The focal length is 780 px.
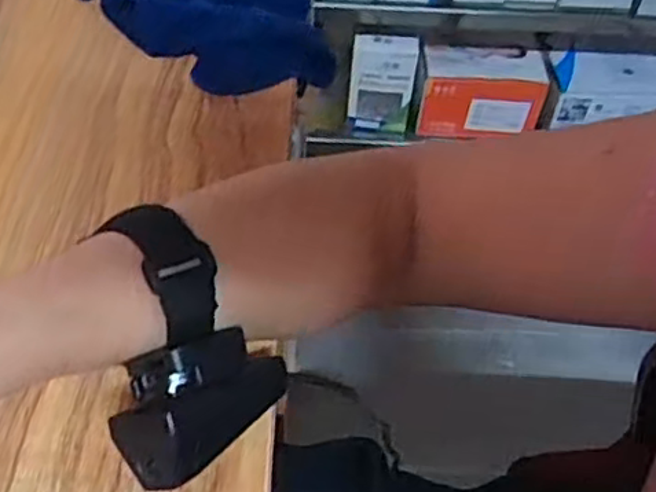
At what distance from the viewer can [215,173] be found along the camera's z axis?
0.42 meters

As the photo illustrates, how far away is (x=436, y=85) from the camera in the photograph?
1.04 metres

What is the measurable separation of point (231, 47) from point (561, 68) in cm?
71.1

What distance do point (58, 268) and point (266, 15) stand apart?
0.27 m

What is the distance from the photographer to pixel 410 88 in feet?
3.42

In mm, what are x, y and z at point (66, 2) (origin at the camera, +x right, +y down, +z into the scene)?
(-175, -163, 518)

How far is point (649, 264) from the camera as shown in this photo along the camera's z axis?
29.3cm

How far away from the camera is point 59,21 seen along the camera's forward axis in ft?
1.66

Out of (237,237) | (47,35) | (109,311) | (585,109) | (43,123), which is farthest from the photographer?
(585,109)

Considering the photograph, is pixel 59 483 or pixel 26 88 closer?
pixel 59 483

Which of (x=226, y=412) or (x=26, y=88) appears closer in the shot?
(x=226, y=412)

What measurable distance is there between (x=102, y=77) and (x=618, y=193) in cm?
31.0

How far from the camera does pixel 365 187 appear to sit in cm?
34.1

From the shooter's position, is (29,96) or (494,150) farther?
(29,96)

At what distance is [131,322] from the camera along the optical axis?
0.27 meters

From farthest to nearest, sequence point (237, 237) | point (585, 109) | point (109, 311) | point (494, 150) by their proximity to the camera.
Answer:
point (585, 109) > point (494, 150) > point (237, 237) > point (109, 311)

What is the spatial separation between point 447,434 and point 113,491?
0.77m

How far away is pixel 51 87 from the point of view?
45.9 cm

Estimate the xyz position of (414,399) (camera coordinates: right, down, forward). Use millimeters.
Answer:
(111, 196, 997)

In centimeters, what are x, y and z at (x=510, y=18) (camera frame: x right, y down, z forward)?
(22.7, -28.3, 97.5)

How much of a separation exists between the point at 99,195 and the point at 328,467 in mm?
329

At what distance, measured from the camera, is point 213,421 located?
28.3 centimetres

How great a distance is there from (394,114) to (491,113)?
0.444ft
